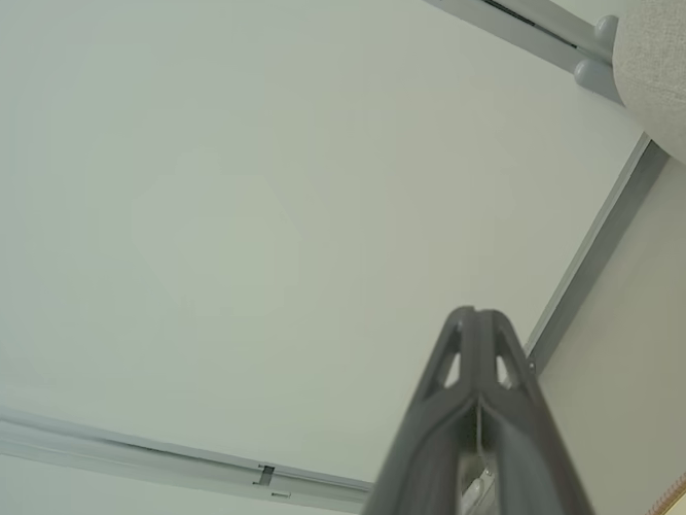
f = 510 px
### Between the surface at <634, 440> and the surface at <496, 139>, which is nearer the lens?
the surface at <634, 440>

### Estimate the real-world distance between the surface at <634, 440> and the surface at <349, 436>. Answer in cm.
60.2 centimetres

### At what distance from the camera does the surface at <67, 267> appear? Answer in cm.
96.9 centimetres

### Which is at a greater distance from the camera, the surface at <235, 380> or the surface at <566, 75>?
the surface at <235, 380>

